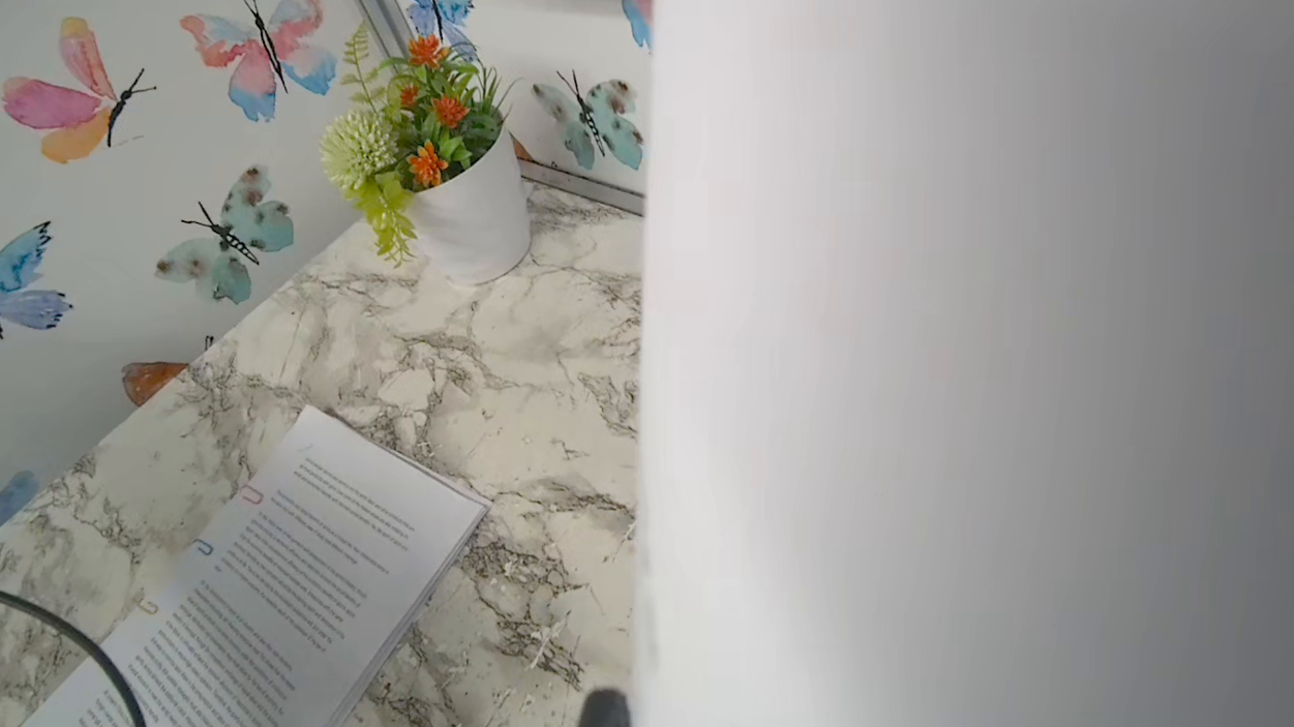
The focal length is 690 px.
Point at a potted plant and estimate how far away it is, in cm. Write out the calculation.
Position in the image: (418, 155)
Endpoints: (326, 129), (519, 177)
Size in the image = √((519 - 326)² + (177 - 129)²) = 199 px
Real size ≈ 15.6 cm
Distance from the camera = focal length · real size / size in the image = 690 · 15.6 / 199 = 54.1 cm
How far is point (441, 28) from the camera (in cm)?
74.4
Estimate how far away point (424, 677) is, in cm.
41.9
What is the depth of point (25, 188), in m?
0.626
